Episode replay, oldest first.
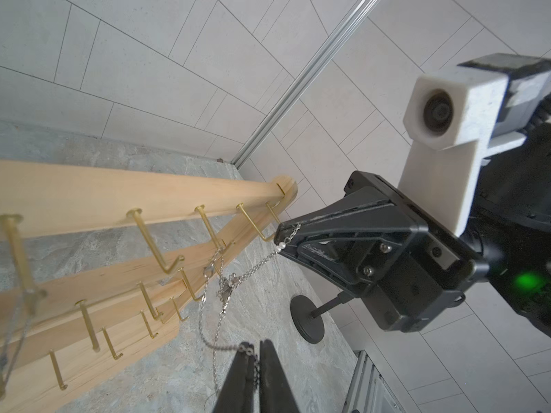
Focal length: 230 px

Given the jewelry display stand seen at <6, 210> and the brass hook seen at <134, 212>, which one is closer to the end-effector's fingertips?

brass hook

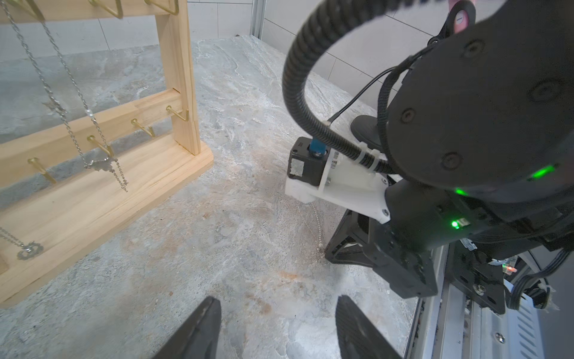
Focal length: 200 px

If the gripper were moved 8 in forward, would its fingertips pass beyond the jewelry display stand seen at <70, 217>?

Yes.

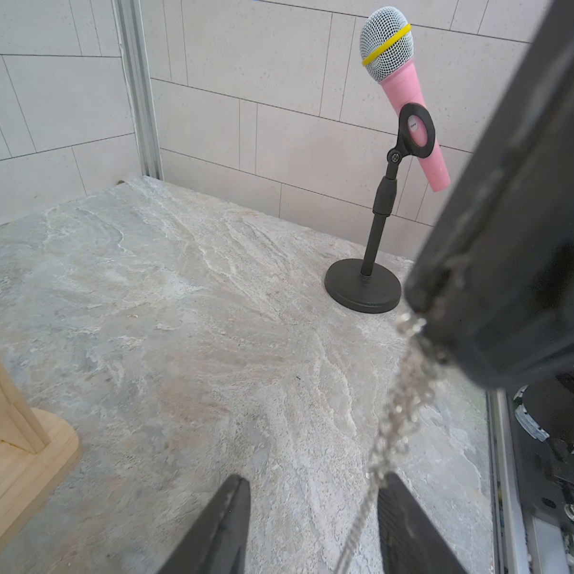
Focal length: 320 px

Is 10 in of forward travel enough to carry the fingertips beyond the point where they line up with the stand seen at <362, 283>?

No.

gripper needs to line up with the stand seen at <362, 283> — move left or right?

right

